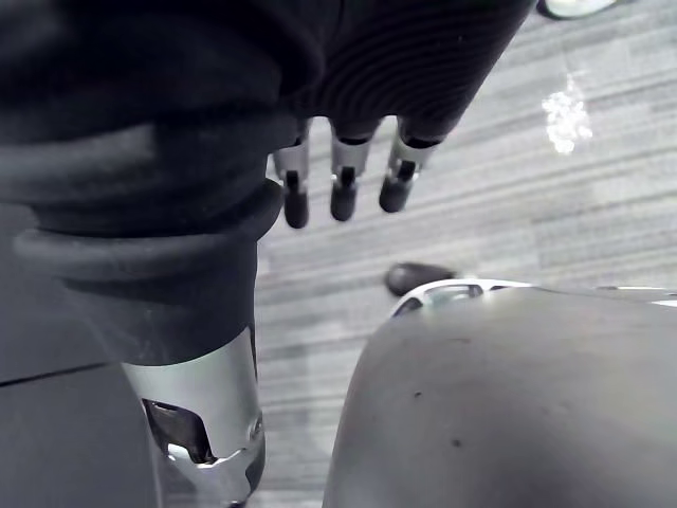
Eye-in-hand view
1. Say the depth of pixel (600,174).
Roughly 21.3 inches.
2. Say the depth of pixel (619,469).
Roughly 2.8 inches.
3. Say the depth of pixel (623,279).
Roughly 20.4 inches.
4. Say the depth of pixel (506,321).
Roughly 4.2 inches.
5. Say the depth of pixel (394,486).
Roughly 2.4 inches.
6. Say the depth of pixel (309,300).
Roughly 26.2 inches.
